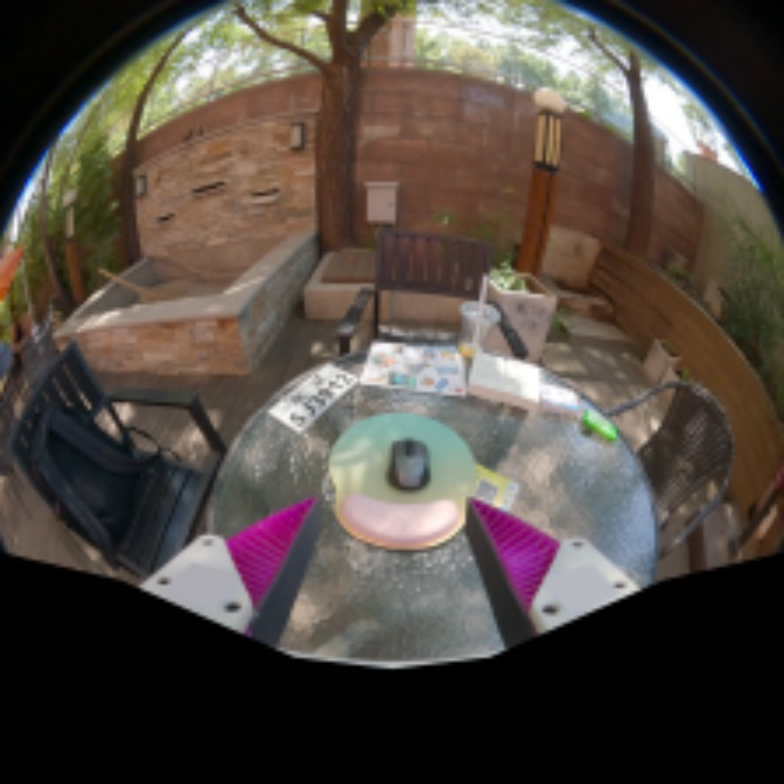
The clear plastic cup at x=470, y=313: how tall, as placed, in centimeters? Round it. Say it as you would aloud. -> Eleven centimetres
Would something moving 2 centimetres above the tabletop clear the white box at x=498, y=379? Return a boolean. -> False
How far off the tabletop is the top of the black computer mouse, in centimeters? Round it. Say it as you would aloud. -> Four centimetres
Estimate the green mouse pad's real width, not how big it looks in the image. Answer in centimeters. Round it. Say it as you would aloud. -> Twenty-one centimetres
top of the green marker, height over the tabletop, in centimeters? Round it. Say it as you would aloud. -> Two centimetres
